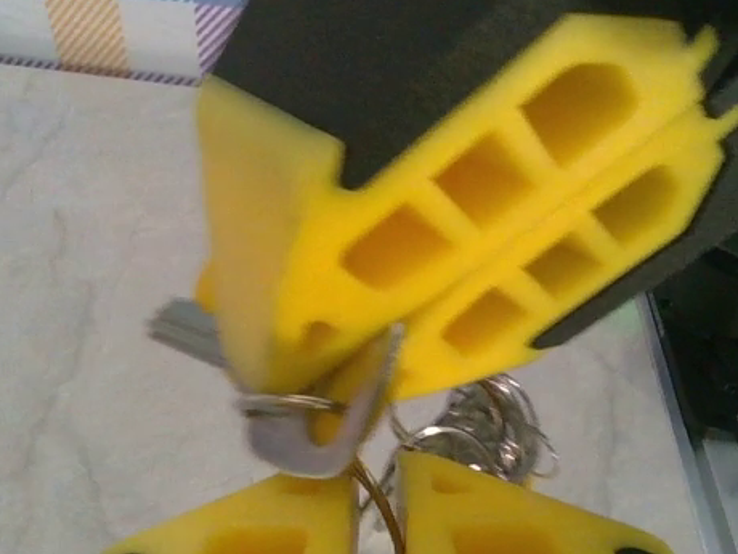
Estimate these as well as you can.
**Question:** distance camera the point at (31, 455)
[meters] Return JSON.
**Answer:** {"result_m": 0.346}

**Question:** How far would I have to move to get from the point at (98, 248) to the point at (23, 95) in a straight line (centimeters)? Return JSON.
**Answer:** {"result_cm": 28.4}

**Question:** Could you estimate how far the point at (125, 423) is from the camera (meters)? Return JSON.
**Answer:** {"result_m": 0.364}

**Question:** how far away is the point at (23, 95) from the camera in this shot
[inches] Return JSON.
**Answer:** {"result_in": 25.4}

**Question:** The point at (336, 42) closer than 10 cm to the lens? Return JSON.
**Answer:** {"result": true}

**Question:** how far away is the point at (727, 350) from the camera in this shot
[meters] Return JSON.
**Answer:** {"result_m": 0.417}

